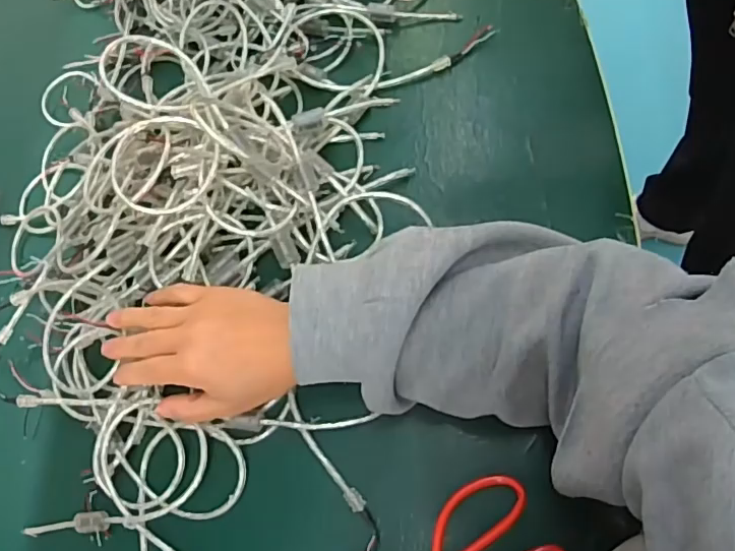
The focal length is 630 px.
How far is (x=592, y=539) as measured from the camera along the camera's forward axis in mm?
359

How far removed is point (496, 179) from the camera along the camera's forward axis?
0.459m

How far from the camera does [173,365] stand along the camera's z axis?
15.28 inches

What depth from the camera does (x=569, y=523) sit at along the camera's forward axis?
0.366m

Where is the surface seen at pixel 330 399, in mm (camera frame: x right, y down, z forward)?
(-24, 85, 424)

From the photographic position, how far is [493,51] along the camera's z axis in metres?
0.504

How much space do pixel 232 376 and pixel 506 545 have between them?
210 mm

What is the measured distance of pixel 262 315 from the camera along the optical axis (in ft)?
1.273

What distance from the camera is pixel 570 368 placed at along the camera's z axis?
344 mm

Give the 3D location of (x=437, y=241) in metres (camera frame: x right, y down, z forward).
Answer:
(0.043, -0.020, 0.377)

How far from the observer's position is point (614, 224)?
43.7 cm

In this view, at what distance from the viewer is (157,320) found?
0.405 m

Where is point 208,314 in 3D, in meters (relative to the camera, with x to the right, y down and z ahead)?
(-0.100, 0.025, 0.386)
